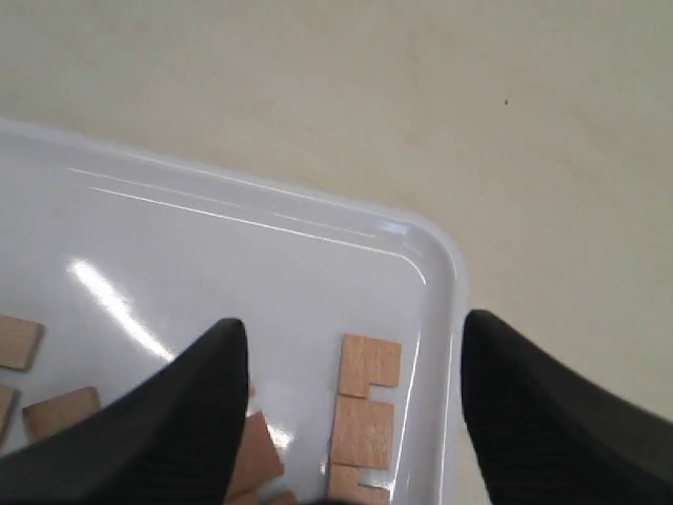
Input: need width of the corner stick located at x=363, y=416
Reply in plain English.
Output: About 1.0 inches, judging by the image.
